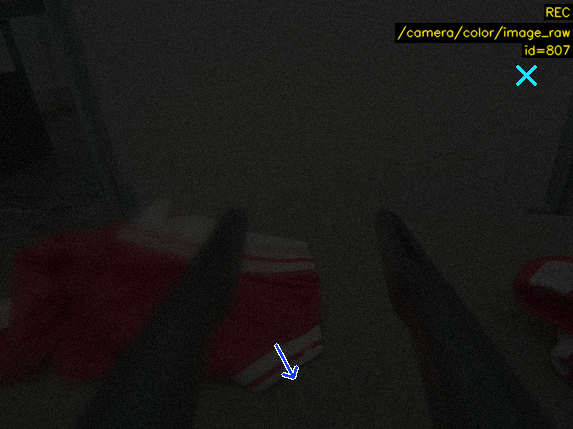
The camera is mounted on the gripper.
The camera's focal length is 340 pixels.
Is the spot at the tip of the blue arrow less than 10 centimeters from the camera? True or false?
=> false
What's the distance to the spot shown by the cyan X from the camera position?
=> approximately 50.2 centimeters
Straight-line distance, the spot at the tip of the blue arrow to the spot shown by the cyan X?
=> approximately 58.8 centimeters
